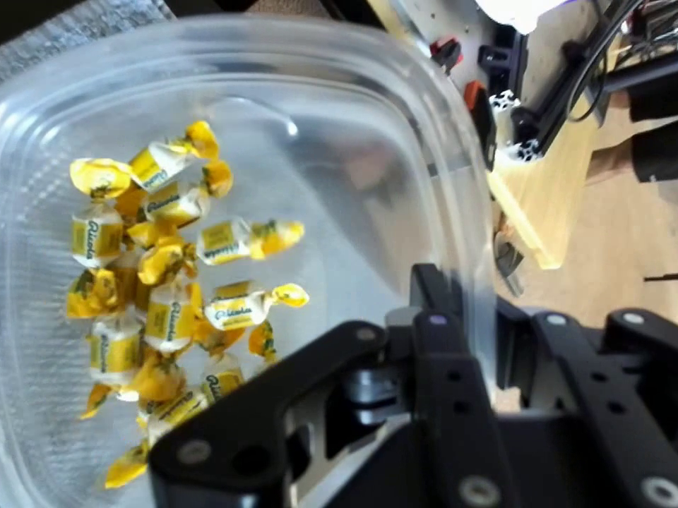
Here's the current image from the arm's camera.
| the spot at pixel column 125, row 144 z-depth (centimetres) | 22 |
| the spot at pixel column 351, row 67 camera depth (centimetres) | 19 |
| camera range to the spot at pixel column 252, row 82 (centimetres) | 20 |
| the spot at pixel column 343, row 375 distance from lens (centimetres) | 11 |
